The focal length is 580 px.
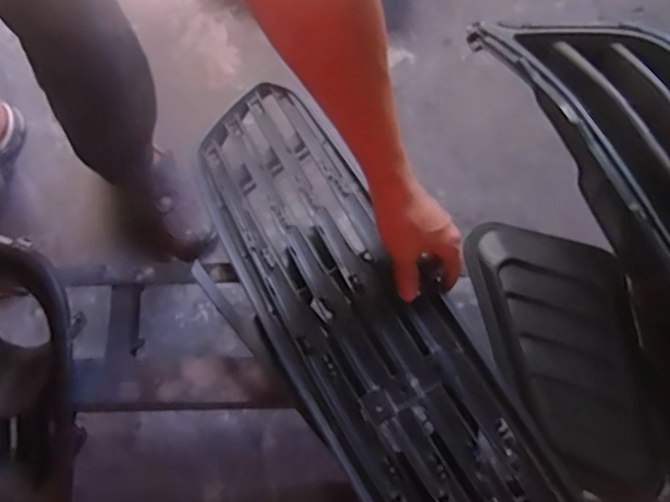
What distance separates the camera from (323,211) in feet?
2.081

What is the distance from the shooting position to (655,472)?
0.582 m

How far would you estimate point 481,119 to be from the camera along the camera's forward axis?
1.089 meters

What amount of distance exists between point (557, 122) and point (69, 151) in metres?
0.908

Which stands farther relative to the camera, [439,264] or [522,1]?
[522,1]

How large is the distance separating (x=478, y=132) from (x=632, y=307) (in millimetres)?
555

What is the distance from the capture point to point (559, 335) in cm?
62.1

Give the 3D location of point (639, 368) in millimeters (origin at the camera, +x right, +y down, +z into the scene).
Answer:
(317, 122, 595)

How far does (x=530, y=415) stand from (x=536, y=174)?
1.860 ft

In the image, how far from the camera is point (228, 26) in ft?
3.881

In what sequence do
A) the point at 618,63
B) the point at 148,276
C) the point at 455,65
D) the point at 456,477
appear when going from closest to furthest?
the point at 456,477 → the point at 618,63 → the point at 148,276 → the point at 455,65

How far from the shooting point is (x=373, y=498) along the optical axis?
520 millimetres

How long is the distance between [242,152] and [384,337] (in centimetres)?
27.3

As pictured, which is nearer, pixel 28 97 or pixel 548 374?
pixel 548 374

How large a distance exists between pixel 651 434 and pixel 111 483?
2.500 feet

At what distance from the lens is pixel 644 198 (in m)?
0.529

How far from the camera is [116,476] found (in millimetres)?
921

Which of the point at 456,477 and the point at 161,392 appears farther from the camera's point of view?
the point at 161,392

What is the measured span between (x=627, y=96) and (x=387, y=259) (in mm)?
299

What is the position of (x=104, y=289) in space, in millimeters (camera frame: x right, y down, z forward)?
(-265, 44, 680)

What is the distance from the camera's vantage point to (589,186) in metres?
0.608

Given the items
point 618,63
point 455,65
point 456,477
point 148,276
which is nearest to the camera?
point 456,477

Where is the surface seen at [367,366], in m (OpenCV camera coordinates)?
(0.031, 0.112, 0.566)
